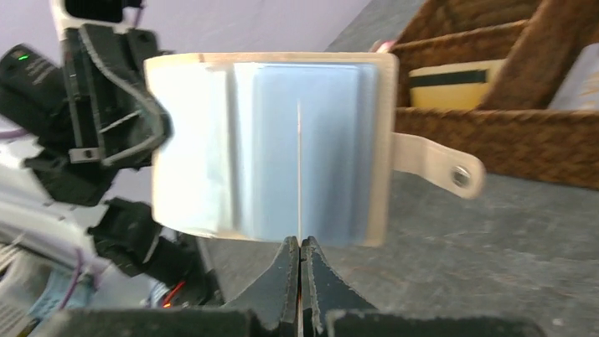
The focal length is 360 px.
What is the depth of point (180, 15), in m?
0.682
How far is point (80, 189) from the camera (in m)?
0.366
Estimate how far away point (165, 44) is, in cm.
69.1
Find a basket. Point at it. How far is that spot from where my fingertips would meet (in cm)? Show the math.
Where the fingertips would meet: pixel (301, 243), depth ~ 15.0 cm
Basket: pixel (594, 150), depth ~ 22.6 cm
Forward = object depth - fingertip depth = 22.6 - 15.0 = 7.6 cm
Right of the fingertips ~ 18.4 cm
Down from the fingertips ~ -5.0 cm
Straight-line distance = sqrt(forward**2 + right**2 + down**2) = sqrt(7.6**2 + 18.4**2 + (-5.0)**2) = 20.5 cm
